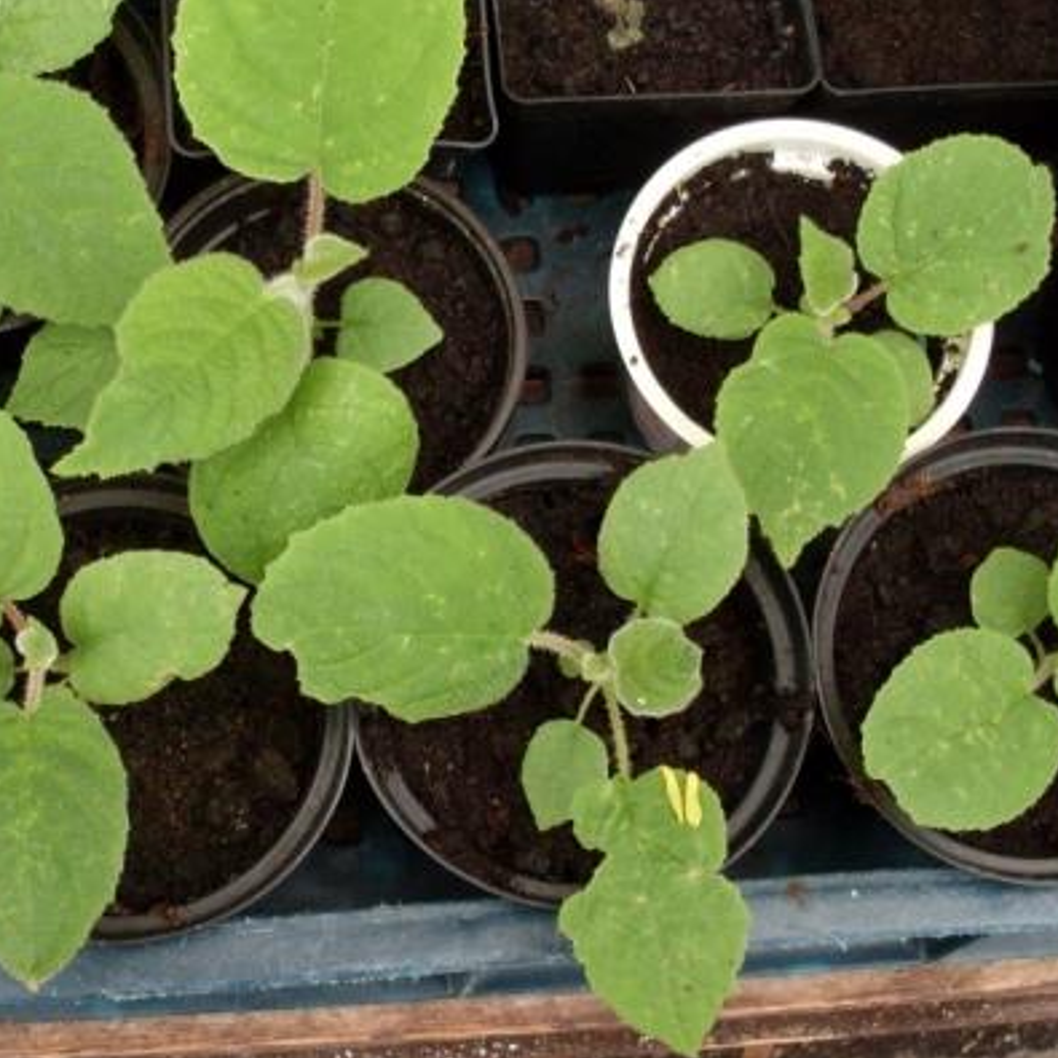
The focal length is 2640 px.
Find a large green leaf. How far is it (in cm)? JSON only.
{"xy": [328, 14], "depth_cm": 54.3}
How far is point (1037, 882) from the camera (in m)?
0.59
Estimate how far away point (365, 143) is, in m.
0.55
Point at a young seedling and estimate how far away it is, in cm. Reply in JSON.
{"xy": [472, 652], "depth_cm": 55.1}
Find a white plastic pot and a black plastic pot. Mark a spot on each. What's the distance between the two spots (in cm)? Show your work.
White plastic pot: at (799, 162), depth ≈ 64.5 cm
Black plastic pot: at (767, 603), depth ≈ 60.9 cm
Difference in the image plane ≈ 10.7 cm
Depth difference = 64.5 − 60.9 = 3.6 cm
Straight-line distance = √(difference in the image plane² + depth difference²) = √(10.7² + 3.6²) = 11.3 cm
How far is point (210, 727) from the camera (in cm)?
61.1
